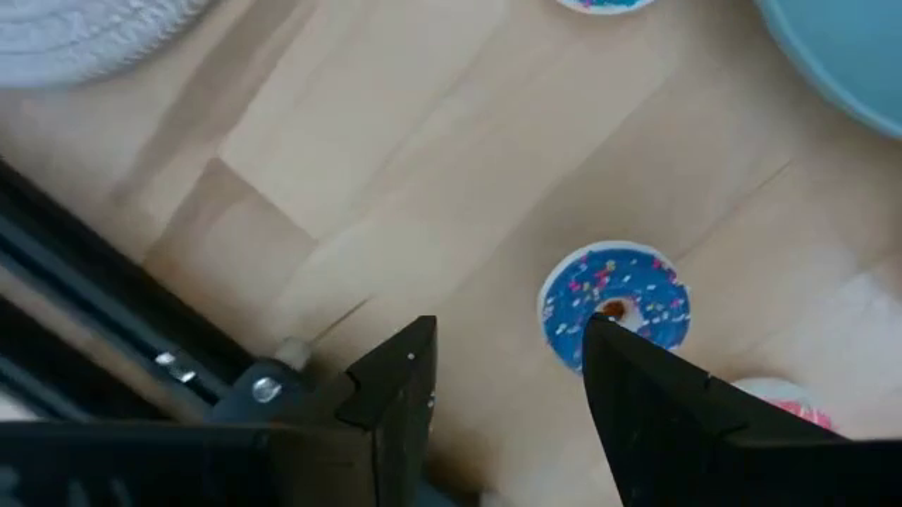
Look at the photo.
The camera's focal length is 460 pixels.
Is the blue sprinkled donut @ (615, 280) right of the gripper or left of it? Right.
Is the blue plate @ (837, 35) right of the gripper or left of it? Right.
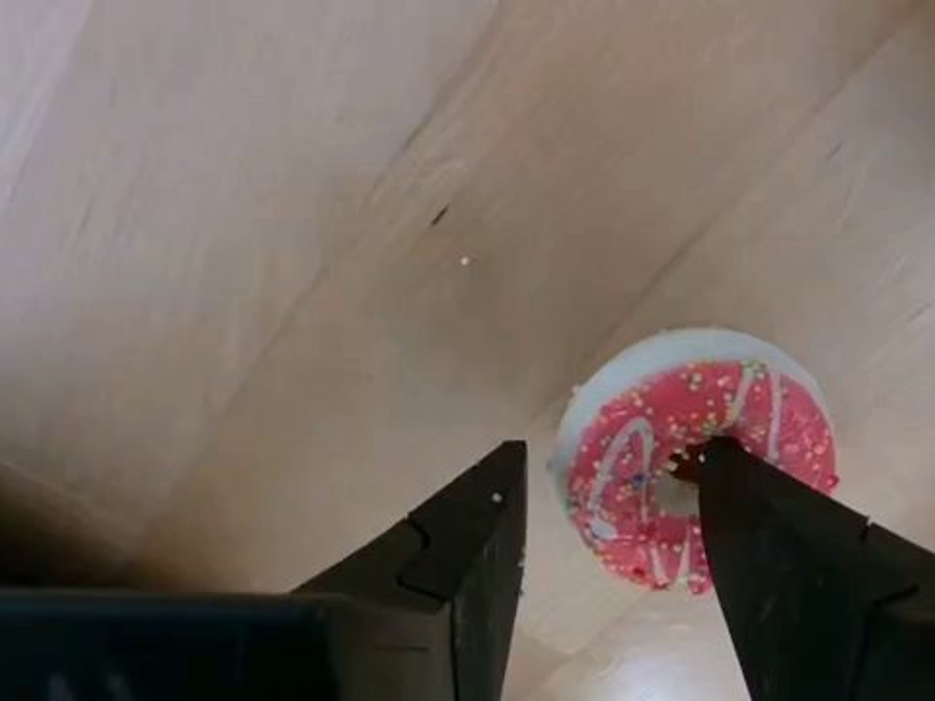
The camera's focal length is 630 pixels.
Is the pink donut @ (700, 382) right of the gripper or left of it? Right.
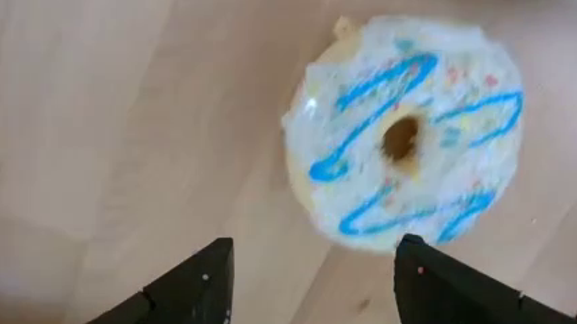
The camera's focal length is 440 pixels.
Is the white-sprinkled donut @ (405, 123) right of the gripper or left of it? Right.
